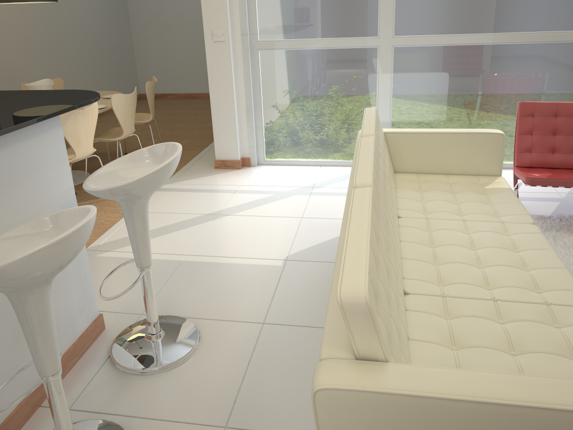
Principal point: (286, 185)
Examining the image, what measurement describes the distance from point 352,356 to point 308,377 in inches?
42.5

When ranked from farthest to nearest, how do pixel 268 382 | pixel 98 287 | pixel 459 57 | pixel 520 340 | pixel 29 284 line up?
pixel 459 57 > pixel 98 287 > pixel 268 382 > pixel 520 340 > pixel 29 284

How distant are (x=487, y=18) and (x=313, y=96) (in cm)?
172

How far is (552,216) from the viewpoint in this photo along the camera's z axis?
3.75m

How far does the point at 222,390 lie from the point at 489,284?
1.25m

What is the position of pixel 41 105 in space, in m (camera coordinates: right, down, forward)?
(-1.09, -0.36, 2.21)

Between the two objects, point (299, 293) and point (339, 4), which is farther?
point (339, 4)

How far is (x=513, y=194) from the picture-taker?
304 centimetres

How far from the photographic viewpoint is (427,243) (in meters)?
2.49

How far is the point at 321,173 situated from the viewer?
4.94m

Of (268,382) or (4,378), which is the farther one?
(268,382)

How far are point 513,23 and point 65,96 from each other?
150 inches

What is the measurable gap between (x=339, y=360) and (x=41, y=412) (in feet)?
5.09

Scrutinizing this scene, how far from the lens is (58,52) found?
7.12 m

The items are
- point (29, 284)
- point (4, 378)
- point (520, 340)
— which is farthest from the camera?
point (4, 378)

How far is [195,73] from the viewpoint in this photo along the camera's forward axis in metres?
9.25

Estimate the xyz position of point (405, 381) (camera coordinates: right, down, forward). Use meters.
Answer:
(0.28, 0.46, 1.17)

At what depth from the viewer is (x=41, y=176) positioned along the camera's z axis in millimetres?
2138

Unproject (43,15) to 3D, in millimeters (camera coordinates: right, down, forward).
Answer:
(-3325, -2326, 6790)

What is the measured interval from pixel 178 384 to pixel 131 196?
34.7 inches

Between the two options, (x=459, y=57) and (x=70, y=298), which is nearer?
(x=70, y=298)

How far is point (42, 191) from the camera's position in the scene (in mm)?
2144

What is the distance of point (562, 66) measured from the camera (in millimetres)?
4460
